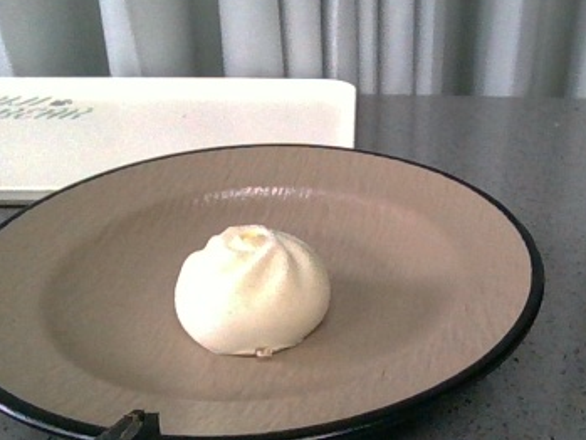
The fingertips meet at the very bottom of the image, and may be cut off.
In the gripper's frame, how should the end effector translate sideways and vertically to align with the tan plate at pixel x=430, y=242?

Right 0.9 inches and down 2.6 inches.

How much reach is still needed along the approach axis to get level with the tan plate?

7.6 inches.

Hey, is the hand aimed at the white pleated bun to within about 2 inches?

No.

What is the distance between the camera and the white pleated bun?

9.3 inches.

